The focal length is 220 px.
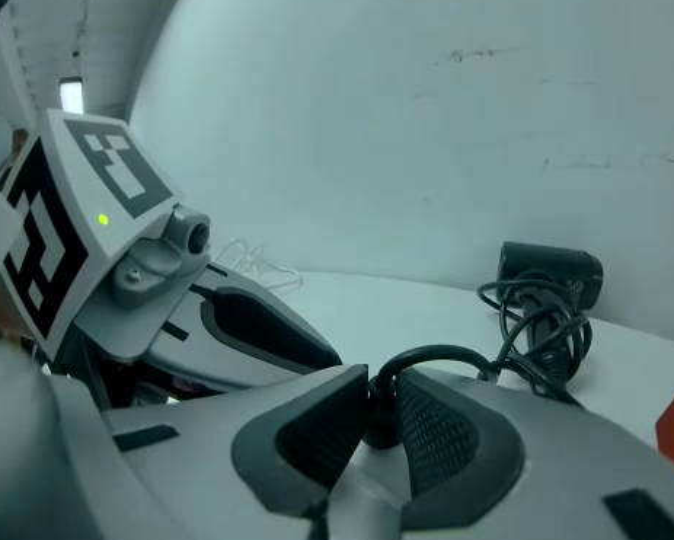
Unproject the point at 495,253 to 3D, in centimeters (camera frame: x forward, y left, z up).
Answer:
(24.1, -20.7, 2.0)

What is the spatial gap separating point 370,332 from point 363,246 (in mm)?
171

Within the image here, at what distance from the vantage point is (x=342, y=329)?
10.32 inches

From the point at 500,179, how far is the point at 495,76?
131mm

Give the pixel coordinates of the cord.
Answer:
(434,352)

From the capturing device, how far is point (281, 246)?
51.6 cm

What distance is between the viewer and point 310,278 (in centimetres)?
43.2

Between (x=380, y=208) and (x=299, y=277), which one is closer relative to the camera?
(x=380, y=208)

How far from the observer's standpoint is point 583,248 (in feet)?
0.537

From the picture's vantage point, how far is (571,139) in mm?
134

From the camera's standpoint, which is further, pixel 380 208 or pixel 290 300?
pixel 290 300

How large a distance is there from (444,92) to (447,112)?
0.028 meters

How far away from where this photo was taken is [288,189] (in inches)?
17.26

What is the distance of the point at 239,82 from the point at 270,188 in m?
0.289

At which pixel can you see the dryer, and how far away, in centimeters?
(549, 272), 15.9 centimeters

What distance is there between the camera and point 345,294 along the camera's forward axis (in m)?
0.341

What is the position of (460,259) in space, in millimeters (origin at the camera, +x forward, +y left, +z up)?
(275, -172, 13)

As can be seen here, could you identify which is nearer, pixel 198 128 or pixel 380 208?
pixel 380 208

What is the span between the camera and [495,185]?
0.213m
